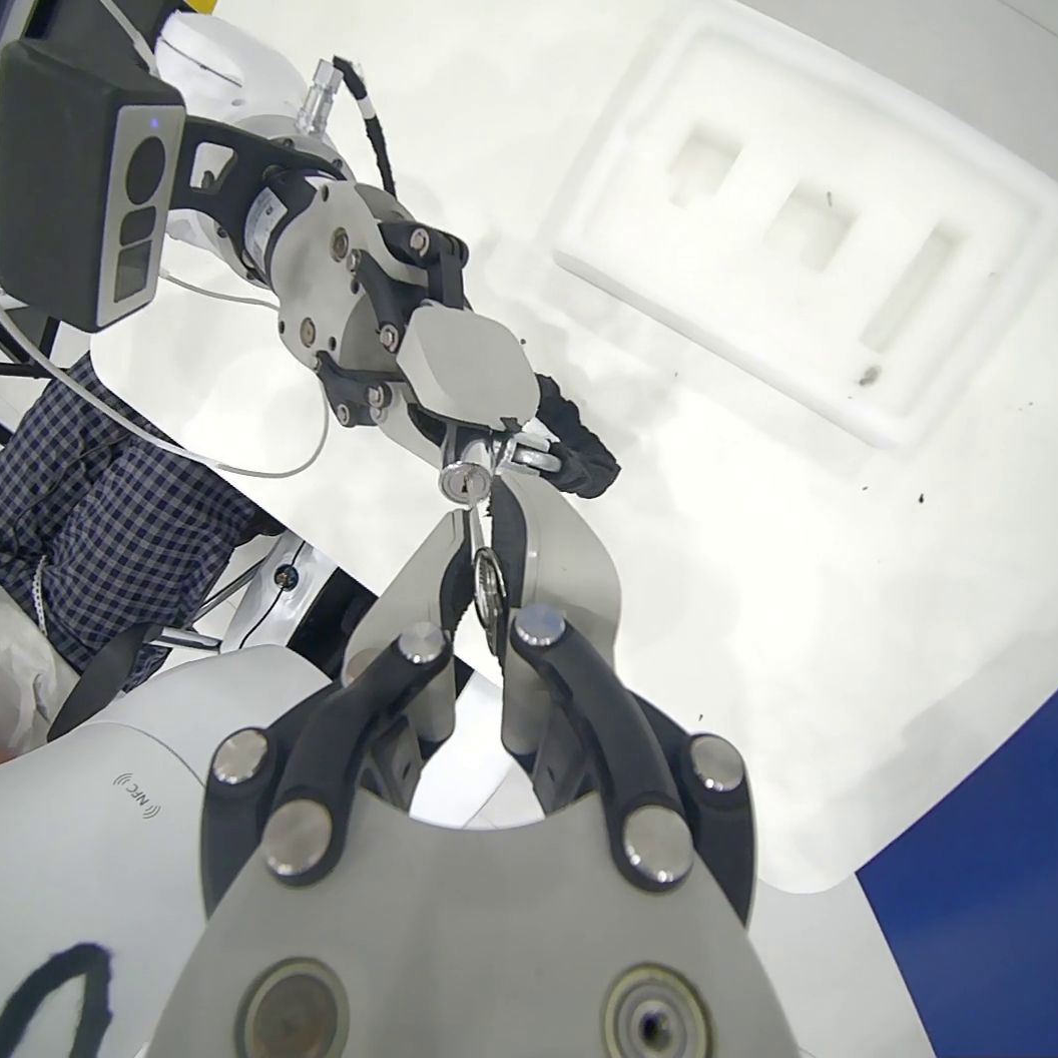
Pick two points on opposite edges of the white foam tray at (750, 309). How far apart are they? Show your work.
Actual span ≈ 22.7 cm
Edge pixels: (727, 360), (887, 80)
Apparent span = √((887 - 727)² + (360 - 80)²) = 322 px
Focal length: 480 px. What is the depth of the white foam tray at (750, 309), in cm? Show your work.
Depth = focal length · actual span / apparent span = 480 · 22.7 / 322 = 33.8 cm
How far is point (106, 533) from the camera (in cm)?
64.6
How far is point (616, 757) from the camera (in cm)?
6.6
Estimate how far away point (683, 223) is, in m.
0.349
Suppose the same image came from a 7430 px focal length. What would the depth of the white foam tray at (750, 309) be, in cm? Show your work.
Depth = focal length · actual span / apparent span = 7430 · 22.7 / 322 = 523.8 cm
